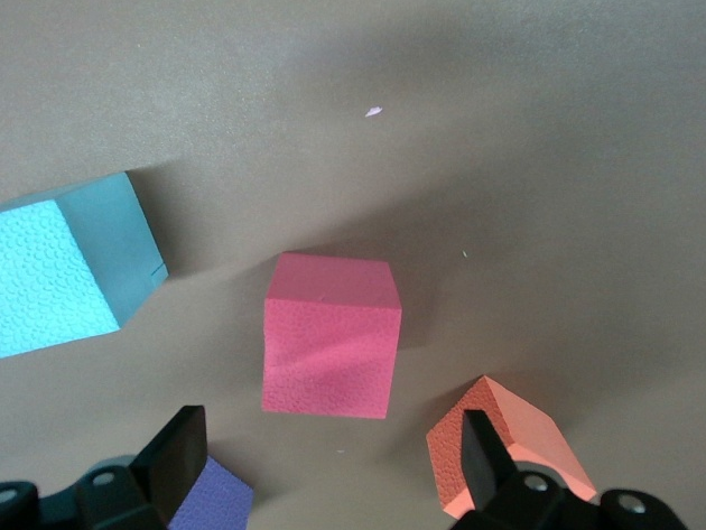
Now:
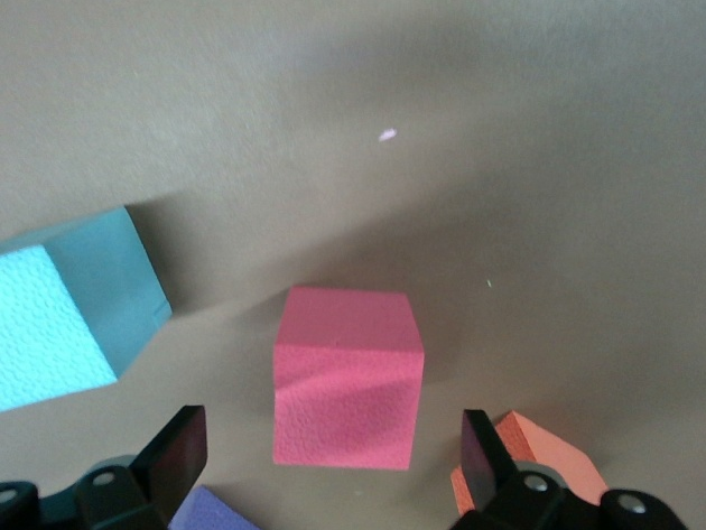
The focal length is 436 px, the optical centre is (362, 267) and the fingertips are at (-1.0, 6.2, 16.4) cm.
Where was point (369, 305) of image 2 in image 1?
[353, 270]
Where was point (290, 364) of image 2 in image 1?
[279, 317]
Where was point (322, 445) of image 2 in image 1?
[307, 394]
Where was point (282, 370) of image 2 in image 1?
[272, 322]
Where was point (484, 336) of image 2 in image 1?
[459, 303]
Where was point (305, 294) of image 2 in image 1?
[294, 259]
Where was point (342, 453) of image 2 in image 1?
[325, 402]
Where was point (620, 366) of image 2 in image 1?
[584, 335]
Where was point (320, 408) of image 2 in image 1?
[306, 359]
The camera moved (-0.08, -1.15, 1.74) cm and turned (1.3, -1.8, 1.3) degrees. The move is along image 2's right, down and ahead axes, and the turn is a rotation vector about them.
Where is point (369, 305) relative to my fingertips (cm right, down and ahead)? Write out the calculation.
In image 1: (353, 270)
Lens distortion: small
With the camera's turn undone = (353, 270) rotated by (-1.3, 1.8, -1.3) degrees = (367, 280)
Disparity in y = 280 - 305 = -25 px
Pixels from centre = 280 - 267 = 13 px
Depth = (focal length × move down - pixels from centre × move ahead) / disparity = (436 × (-1.15) - 13 × 1.74) / (-25) = (-501.4 - 22.62) / (-25) = -524.02 / (-25) = 21.0 cm
Right of the camera = (x - centre x) × depth / focal length = (369 - 362) × 21.0 / 436 = 0.3 cm
Down from the camera = (y - centre y) × depth / focal length = (305 - 267) × 21.0 / 436 = 1.8 cm
From the fingertips = (right, down, depth) - fingertips = (0.3, 1.8, 21.0) - (-1.0, 6.2, 16.4) = (1.3, -4.4, 4.6) cm
Is that point where the fingertips would close? no
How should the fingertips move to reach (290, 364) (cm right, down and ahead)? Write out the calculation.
In image 1: (279, 317)
Lens distortion: small
With the camera's turn undone = (279, 317) rotated by (-1.3, 1.8, -1.3) degrees = (294, 328)
Disparity in y = 328 - 364 = -36 px
Pixels from centre = 328 - 267 = 61 px
Depth = (focal length × move down - pixels from centre × move ahead) / disparity = (436 × (-1.15) - 61 × 1.74) / (-36) = (-501.4 - 106.14) / (-36) = -607.54 / (-36) = 16.9 cm
Right of the camera = (x - centre x) × depth / focal length = (290 - 362) × 16.9 / 436 = -2.8 cm
Down from the camera = (y - centre y) × depth / focal length = (364 - 267) × 16.9 / 436 = 3.8 cm
From the fingertips = (right, down, depth) - fingertips = (-2.8, 3.8, 16.9) - (-1.0, 6.2, 16.4) = (-1.8, -2.4, 0.5) cm
Is that point where the fingertips would close? no
